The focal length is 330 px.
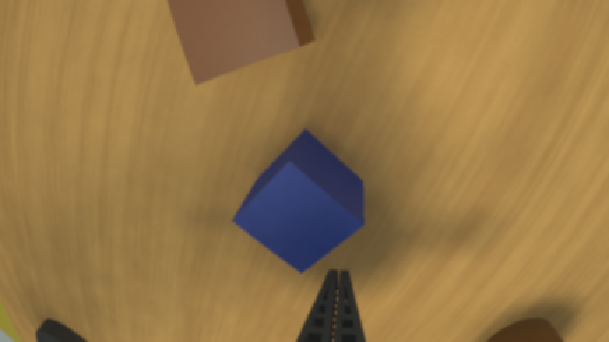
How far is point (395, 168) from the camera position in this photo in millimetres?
117

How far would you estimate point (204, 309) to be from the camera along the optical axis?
168 mm

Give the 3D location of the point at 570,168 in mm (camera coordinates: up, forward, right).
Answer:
(-1, 105, 107)

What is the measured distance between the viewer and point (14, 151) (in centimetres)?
14.9

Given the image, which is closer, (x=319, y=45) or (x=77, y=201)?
(x=319, y=45)

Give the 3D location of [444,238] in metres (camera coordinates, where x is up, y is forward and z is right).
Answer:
(-0.028, 0.127, 0.057)

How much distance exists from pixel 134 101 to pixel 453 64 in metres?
0.12

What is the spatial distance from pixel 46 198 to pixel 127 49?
0.373 ft

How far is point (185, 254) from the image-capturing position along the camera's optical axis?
15.2 cm

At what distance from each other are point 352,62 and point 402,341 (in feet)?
0.47

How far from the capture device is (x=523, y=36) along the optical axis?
3.51 inches

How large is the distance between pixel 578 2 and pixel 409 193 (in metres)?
0.10

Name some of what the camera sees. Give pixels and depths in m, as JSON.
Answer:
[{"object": "block", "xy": [238, 9], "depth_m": 0.074}, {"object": "cube", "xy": [303, 204], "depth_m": 0.095}]

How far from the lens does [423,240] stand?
0.13 metres

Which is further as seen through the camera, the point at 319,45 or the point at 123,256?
the point at 123,256

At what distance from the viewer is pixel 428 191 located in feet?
0.39

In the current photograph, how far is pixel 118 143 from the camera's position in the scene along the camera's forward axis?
0.13 meters
